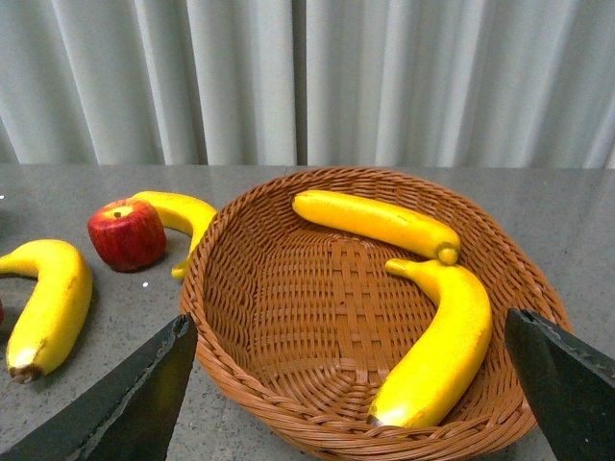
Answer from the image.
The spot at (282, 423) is 2.6 in above the table.
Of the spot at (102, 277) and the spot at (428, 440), the spot at (102, 277) is lower.
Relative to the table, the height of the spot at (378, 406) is 1.7 in.
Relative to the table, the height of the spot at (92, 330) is 0.0 in.
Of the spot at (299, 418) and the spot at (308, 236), the spot at (308, 236) is lower.
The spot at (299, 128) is 2.2 in above the table.
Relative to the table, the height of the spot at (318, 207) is 1.9 in.
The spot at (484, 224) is 2.6 in above the table.
